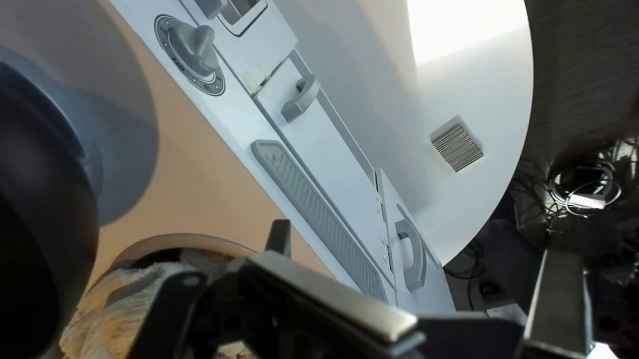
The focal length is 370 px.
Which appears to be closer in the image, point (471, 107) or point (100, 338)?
point (100, 338)

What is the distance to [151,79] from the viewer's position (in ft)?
0.652

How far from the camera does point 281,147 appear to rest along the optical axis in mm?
286

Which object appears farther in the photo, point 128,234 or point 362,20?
point 362,20

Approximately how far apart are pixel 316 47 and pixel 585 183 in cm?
143.7

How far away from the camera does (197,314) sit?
8.4 cm

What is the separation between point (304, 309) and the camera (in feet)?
0.291

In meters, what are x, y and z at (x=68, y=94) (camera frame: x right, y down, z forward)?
(-0.141, -0.049, 0.205)

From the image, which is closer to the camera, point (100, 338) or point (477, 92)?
point (100, 338)

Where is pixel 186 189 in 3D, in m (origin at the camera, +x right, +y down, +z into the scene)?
(-0.085, 0.005, 0.231)

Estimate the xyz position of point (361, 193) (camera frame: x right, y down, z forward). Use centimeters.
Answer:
(5.0, 1.5, 44.8)

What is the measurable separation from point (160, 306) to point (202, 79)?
0.177 m

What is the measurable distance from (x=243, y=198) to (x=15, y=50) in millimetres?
144

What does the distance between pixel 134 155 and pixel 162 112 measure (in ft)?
0.119

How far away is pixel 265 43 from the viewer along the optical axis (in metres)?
0.395

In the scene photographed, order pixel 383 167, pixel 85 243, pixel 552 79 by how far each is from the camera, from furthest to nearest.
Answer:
pixel 552 79 → pixel 383 167 → pixel 85 243

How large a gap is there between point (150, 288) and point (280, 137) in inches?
5.76

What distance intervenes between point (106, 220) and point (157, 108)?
0.302 ft

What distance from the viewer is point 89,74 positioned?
20.0cm

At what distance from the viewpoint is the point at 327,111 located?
1.774 feet

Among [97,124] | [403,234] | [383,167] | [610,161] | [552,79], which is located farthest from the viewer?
[610,161]

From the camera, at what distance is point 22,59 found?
0.195 m

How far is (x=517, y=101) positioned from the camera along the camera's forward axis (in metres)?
0.627
